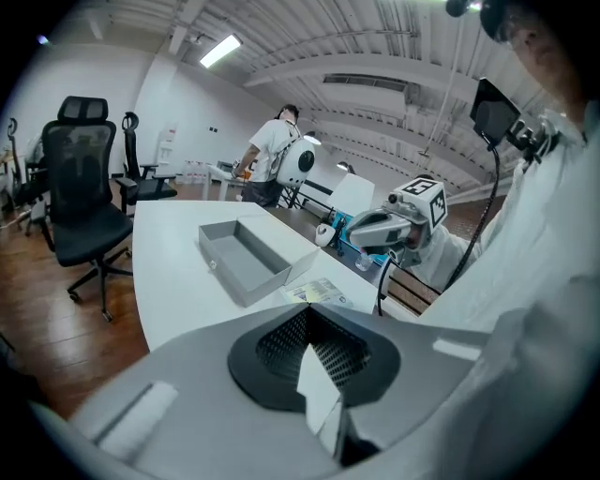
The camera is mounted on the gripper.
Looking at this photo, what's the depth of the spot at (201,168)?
3.06 m.
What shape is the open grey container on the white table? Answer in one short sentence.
It is rectangular.
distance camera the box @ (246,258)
0.38 m.
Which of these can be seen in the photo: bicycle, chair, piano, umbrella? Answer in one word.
Chair
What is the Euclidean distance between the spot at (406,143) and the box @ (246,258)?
4.06 m.
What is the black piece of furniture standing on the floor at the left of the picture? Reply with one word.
Chair
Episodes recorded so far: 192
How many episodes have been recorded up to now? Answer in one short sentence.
So far, 192 episodes have been recorded.
